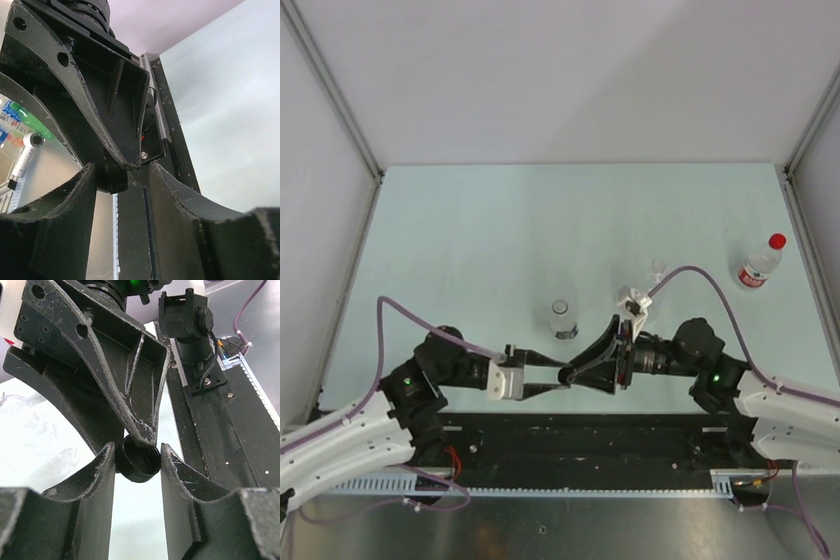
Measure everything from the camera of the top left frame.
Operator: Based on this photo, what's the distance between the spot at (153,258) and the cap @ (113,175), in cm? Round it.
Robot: 23 centimetres
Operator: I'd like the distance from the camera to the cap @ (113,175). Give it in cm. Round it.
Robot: 15 centimetres
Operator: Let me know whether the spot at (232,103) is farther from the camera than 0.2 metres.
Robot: yes
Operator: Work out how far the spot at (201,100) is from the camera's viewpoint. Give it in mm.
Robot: 459 millimetres
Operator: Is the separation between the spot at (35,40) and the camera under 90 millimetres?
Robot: no
